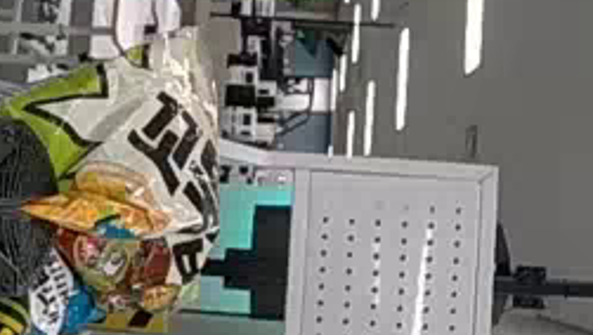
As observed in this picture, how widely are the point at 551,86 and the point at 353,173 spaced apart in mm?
3033

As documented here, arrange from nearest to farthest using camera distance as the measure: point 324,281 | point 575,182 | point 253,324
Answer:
point 324,281 → point 253,324 → point 575,182

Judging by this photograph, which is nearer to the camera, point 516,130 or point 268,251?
point 268,251

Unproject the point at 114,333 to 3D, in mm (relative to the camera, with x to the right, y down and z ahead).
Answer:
(-757, 694, 2007)

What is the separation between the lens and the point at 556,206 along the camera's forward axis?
2.944 m

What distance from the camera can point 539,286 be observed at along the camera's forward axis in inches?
54.93

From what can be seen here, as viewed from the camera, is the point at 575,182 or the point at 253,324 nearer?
the point at 253,324

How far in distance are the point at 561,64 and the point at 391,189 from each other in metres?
2.998

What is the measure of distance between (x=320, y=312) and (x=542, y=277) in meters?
1.110

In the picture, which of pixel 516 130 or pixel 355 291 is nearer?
pixel 355 291

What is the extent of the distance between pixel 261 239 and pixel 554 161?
2.195 metres

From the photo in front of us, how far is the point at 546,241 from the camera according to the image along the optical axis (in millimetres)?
2971

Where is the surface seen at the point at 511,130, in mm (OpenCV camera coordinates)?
(1390, -229, 3588)

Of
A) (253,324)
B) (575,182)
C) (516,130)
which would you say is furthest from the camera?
(516,130)

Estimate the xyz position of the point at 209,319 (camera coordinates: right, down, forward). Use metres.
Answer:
(-0.372, 0.647, 2.102)

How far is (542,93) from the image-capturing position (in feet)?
10.674

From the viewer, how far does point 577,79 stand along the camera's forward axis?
9.576ft

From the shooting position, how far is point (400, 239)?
502mm

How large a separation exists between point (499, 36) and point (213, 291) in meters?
2.935

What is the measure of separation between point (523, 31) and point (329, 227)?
139.44 inches

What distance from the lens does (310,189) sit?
0.505 m

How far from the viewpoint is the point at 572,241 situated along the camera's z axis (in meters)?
2.738

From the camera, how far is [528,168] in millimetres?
3303
